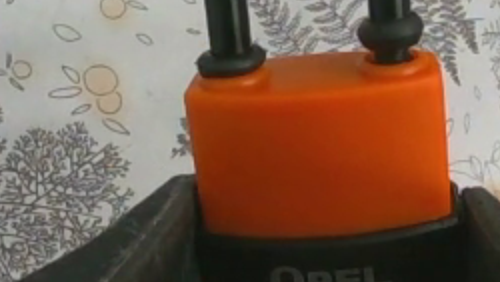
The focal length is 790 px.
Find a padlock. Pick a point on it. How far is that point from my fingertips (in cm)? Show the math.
Where the fingertips would meet: pixel (331, 202), depth ≈ 14.9 cm
Padlock: pixel (321, 149), depth ≈ 12.3 cm
Ahead = object depth - fingertip depth = 12.3 - 14.9 = -2.6 cm
Right of the fingertips ≈ -0.1 cm
Down from the fingertips ≈ -1.1 cm
Straight-line distance = √(ahead² + right² + down²) = √((-2.6)² + (-0.1)² + (-1.1)²) = 2.8 cm
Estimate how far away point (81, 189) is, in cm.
24.4
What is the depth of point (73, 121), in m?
0.242
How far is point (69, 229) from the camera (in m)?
0.241
